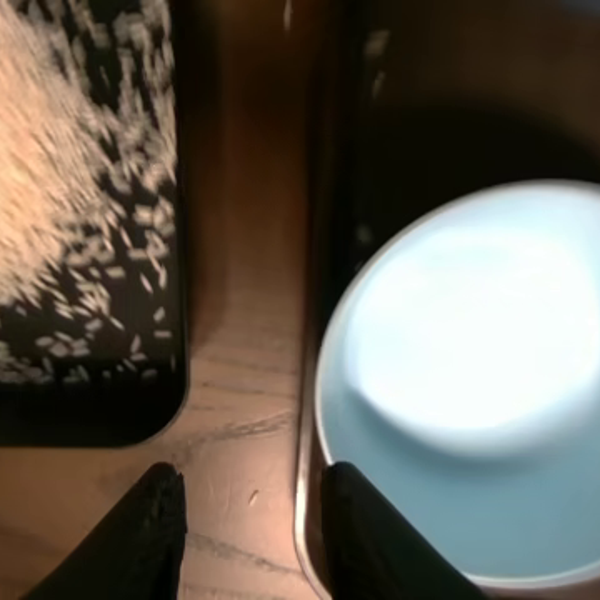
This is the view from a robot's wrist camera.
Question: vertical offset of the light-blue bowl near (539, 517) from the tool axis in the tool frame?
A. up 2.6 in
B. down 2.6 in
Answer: B.

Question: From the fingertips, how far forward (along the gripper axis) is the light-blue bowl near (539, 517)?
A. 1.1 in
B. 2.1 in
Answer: B.

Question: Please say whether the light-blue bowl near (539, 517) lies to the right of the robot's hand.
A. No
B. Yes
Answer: B.

